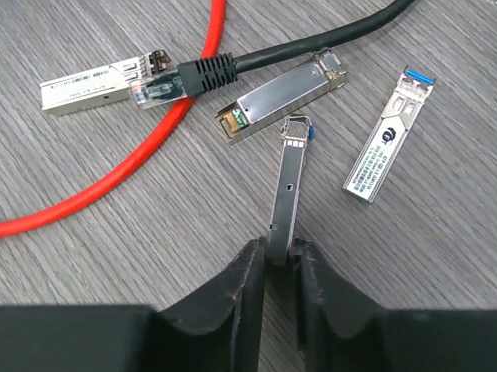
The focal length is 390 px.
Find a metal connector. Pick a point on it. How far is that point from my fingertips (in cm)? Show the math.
Where the fingertips would meet: pixel (279, 254), depth ≈ 14.9 cm
Metal connector: pixel (321, 74), depth ≈ 16.0 cm
Forward = object depth - fingertip depth = 16.0 - 14.9 = 1.1 cm
Right of the fingertips ≈ 1.7 cm
Down from the fingertips ≈ -7.2 cm
Distance = sqrt(forward^2 + right^2 + down^2) = sqrt(1.1^2 + 1.7^2 + (-7.2)^2) = 7.5 cm
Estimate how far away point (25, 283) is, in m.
0.154
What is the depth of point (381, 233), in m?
0.153
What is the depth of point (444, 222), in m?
0.153
